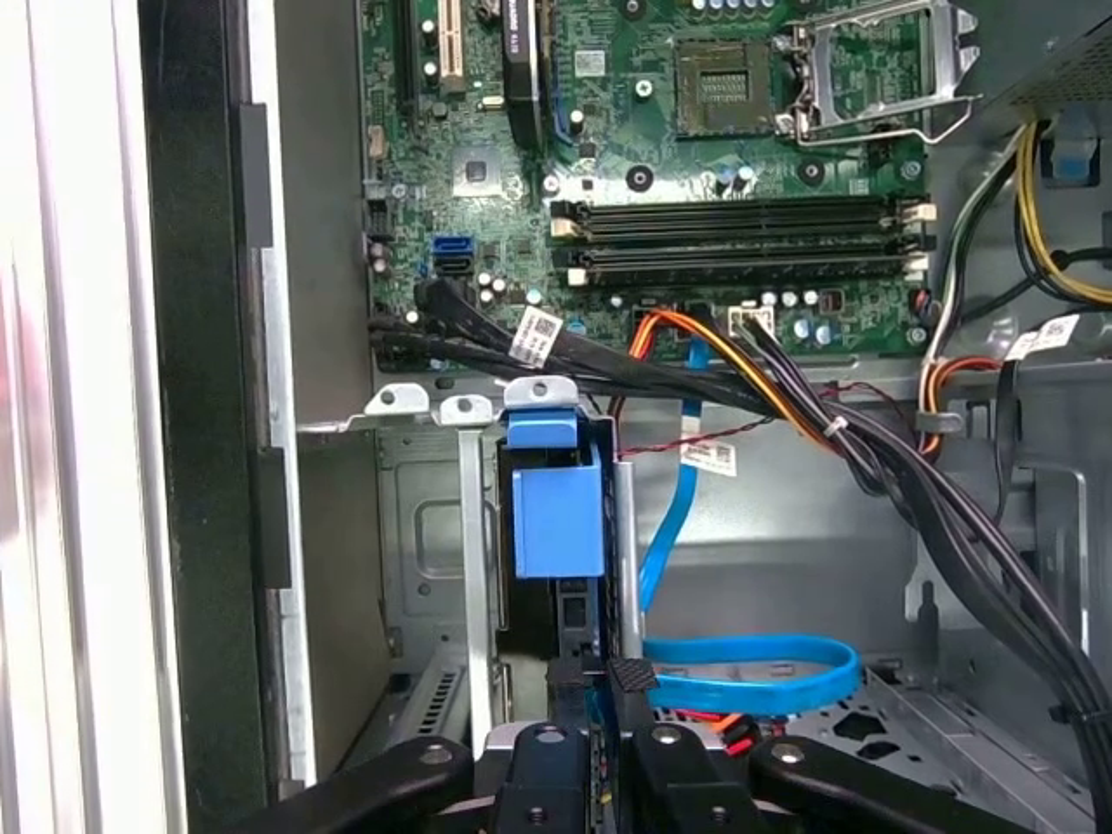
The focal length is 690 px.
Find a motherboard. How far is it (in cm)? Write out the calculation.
Position in the image: (588, 160)
Endpoints: (365, 178), (925, 178)
Size in the image = 925 − 365 = 560 px
True size ≈ 24.5 cm
Distance from the camera = focal length × true size ÷ size in the image = 690 × 24.5 ÷ 560 = 30.2 cm
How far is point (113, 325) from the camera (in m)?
0.326
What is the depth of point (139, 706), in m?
0.330
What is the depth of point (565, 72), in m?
0.300
